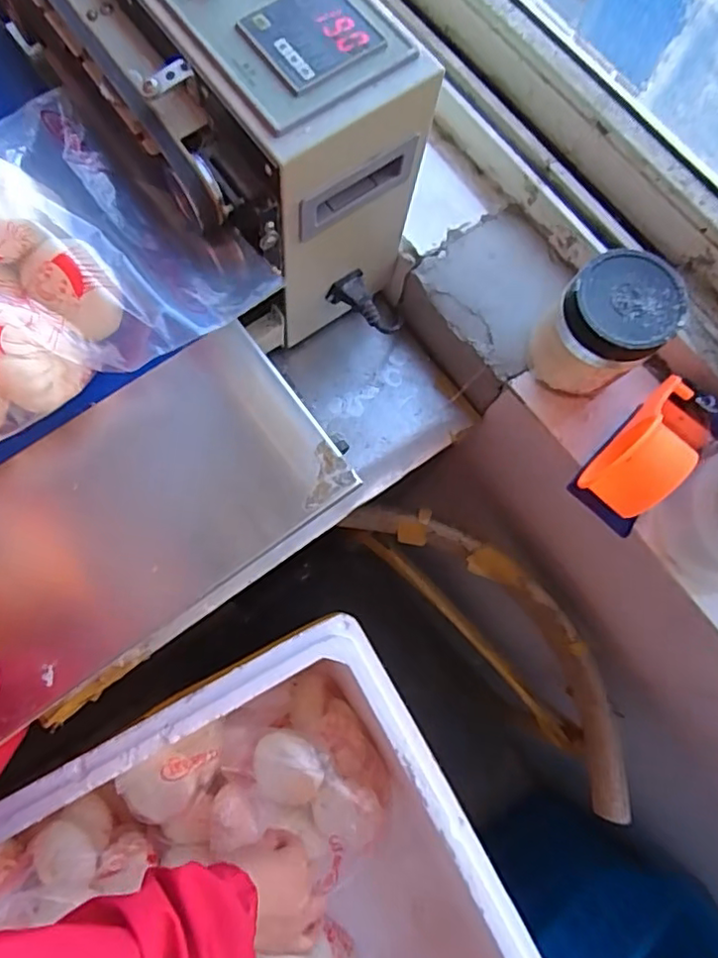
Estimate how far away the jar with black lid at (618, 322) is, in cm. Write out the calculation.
Edges: (536, 380), (669, 265)
Real size ≈ 14.4 cm
Size in pixels = √((669 − 536)² + (380 − 265)²) = 176 px
Focal length ≈ 590 px
Distance from the camera = focal length × real size ÷ size in pixels = 590 × 14.4 ÷ 176 = 48.3 cm
